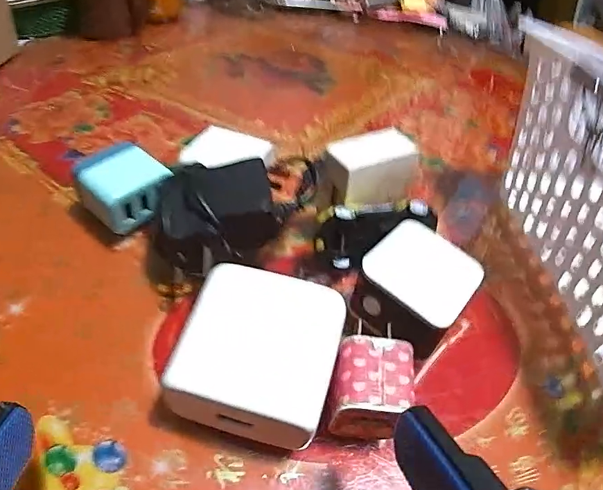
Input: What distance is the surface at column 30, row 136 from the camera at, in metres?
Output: approx. 0.351 m
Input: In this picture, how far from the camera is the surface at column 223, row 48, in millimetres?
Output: approx. 568 mm
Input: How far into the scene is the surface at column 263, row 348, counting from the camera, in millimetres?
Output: approx. 162 mm
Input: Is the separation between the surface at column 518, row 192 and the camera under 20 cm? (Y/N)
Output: N
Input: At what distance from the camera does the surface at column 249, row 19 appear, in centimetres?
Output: approx. 70.1 cm
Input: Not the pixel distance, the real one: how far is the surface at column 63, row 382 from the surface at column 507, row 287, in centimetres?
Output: approx. 27.8 cm
